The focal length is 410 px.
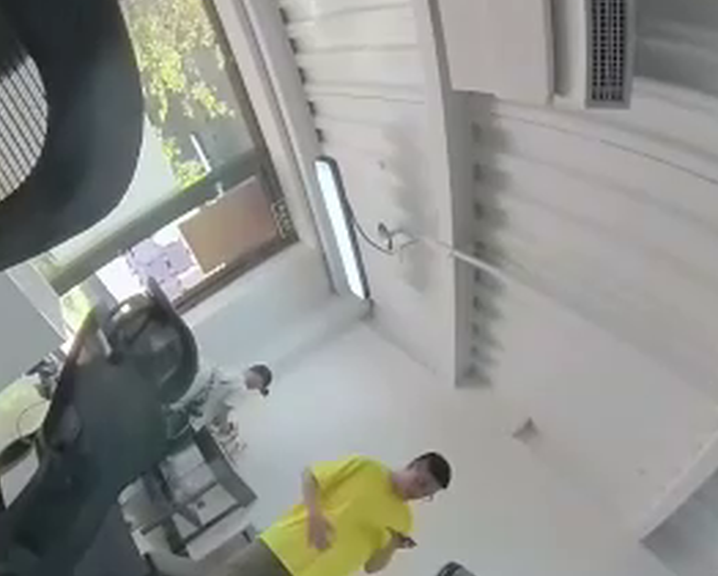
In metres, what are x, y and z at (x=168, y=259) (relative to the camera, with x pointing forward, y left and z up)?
(4.453, 2.104, 0.399)

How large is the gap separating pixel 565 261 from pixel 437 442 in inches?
86.31

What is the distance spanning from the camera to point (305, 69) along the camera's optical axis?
4.030 m

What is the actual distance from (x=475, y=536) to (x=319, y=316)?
3.312 metres

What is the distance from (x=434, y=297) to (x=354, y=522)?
2599 mm

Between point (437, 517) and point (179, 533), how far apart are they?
2.577 meters

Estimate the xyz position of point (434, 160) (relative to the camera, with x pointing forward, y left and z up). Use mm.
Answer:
(3044, -532, 908)

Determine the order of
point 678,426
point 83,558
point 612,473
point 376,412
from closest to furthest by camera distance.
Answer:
point 83,558
point 678,426
point 612,473
point 376,412

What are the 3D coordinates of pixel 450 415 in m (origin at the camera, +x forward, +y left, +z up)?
(4.267, -1.005, -1.314)

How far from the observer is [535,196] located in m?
2.826

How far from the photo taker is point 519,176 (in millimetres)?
2853

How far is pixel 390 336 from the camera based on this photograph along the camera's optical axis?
5313mm

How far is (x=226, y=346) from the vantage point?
493.0cm

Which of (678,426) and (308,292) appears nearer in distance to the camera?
(678,426)

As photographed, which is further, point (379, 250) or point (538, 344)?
point (379, 250)

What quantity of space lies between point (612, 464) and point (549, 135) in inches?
107.93

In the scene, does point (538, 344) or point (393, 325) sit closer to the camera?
point (538, 344)

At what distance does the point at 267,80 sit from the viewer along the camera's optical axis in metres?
4.159

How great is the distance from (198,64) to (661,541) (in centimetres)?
617.9

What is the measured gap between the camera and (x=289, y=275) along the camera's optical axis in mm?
5279

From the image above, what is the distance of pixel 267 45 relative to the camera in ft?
12.612

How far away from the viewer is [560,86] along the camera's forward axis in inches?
74.70

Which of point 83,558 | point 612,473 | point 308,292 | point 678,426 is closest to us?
point 83,558
